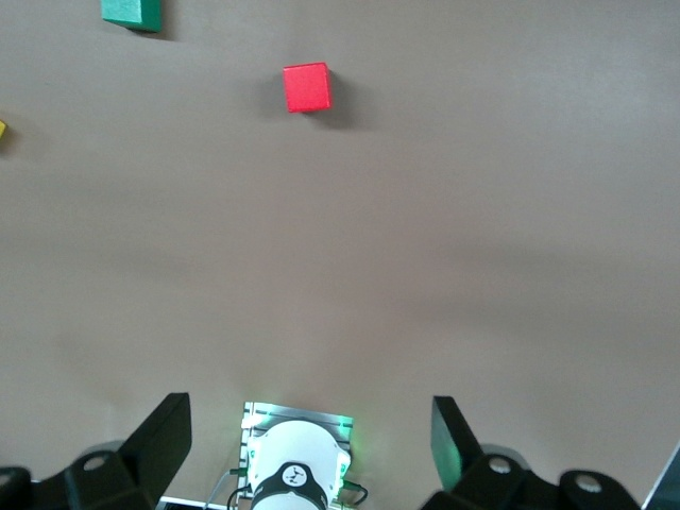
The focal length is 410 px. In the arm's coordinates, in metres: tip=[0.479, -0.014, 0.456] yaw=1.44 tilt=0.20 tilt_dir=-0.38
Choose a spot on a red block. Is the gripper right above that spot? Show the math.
Red block: pixel (305, 80)
Spot straight below the gripper: (347, 201)
Gap right in the picture: about -0.046 m
Gap up in the picture: about 0.159 m
Picture right, in the arm's axes = (cos(yaw), sin(yaw)) = (cos(1.44), sin(1.44)) = (0.130, 0.991)
Picture up, in the arm's axes = (-sin(yaw), cos(yaw)) = (-0.991, 0.130)
Move = gap right * picture right + gap up * picture up = -0.046 * (0.130, 0.991) + 0.159 * (-0.991, 0.130) = (-0.164, -0.025) m
Goal = tip + move = (0.479, -0.014) + (-0.164, -0.025) = (0.315, -0.039) m
Length of the move = sqrt((-0.164)^2 + (-0.025)^2) = 0.166 m
Lined up (within 0.02 m)? 0.166 >= 0.02, so no
